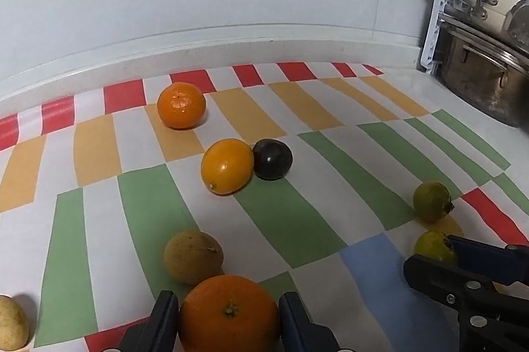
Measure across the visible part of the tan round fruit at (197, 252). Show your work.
True span ≈ 2.7 cm
Endpoints: (166, 268), (218, 243)
Span in pixels = √((218 - 166)² + (268 - 243)²) = 58 px
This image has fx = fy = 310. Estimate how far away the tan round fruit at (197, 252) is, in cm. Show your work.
Distance = focal length · true span / span in pixels = 310 · 2.7 / 58 = 14.4 cm
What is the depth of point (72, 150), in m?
0.235
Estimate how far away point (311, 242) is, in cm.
16.8
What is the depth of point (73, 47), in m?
0.256
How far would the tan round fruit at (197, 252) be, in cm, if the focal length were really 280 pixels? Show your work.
Distance = focal length · true span / span in pixels = 280 · 2.7 / 58 = 13.0 cm
